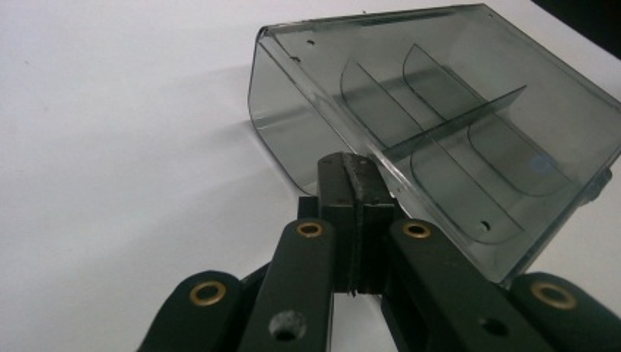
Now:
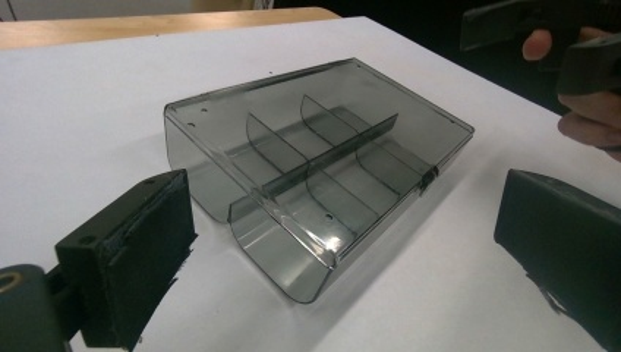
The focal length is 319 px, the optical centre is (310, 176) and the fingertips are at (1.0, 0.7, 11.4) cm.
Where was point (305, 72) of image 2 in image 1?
[424, 13]
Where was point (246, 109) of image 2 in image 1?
[353, 49]
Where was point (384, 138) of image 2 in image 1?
[500, 115]
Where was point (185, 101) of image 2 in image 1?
[286, 27]
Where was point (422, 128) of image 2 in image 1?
[556, 110]
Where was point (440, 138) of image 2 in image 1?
[580, 126]
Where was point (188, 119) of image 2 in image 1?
[291, 51]
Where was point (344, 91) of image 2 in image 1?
[458, 46]
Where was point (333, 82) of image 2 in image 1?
[450, 32]
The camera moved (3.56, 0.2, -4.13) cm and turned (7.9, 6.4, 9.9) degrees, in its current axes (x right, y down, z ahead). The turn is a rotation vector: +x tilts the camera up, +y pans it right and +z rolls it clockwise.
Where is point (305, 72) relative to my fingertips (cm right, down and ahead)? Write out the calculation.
In image 1: (424, 13)
Lens distortion: small
Corrected for the turn = (424, 13) rotated by (-7.9, -6.4, -9.9) degrees = (357, 56)
Disparity in x = 357 − 305 = 52 px
Pixels from centre = 357 − 310 = 47 px
Depth = (focal length × move right − pixels from centre × move ahead) / disparity = (319 × 3.56 − 47 × (-4.13)) / 52 = (1135.64 − (-194.11)) / 52 = 1329.75 / 52 = 25.6 cm
Right of the camera = (x − centre x) × depth / focal length = (305 − 310) × 25.6 / 319 = -0.4 cm
Down from the camera = (y − centre y) × depth / focal length = (72 − 176) × 25.6 / 319 = -8.3 cm
Offset = (right, down, depth) − fingertips = (-0.4, -8.3, 25.6) − (1.0, 0.7, 11.4) = (-1.4, -9.0, 14.2) cm
Between the fingers? no
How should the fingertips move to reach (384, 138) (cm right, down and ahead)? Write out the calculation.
In image 1: (500, 115)
Lens distortion: small
Corrected for the turn = (500, 115) rotated by (-7.9, -6.4, -9.9) degrees = (443, 135)
Disparity in x = 443 − 384 = 59 px
Pixels from centre = 443 − 310 = 133 px
Depth = (focal length × move right − pixels from centre × move ahead) / disparity = (319 × 3.56 − 133 × (-4.13)) / 59 = (1135.64 − (-549.29)) / 59 = 1684.93 / 59 = 28.6 cm
Right of the camera = (x − centre x) × depth / focal length = (384 − 310) × 28.6 / 319 = 6.6 cm
Down from the camera = (y − centre y) × depth / focal length = (138 − 176) × 28.6 / 319 = -3.4 cm
Offset = (right, down, depth) − fingertips = (6.6, -3.4, 28.6) − (1.0, 0.7, 11.4) = (5.6, -4.1, 17.2) cm
Between the fingers? no
